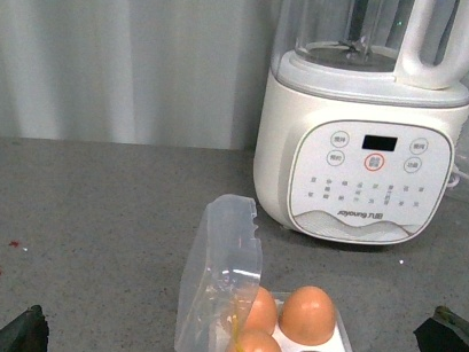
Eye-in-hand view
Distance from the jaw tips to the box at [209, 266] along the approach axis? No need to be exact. 12 centimetres
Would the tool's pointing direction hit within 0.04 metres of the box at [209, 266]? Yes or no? No
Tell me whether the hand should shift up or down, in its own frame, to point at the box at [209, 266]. Down
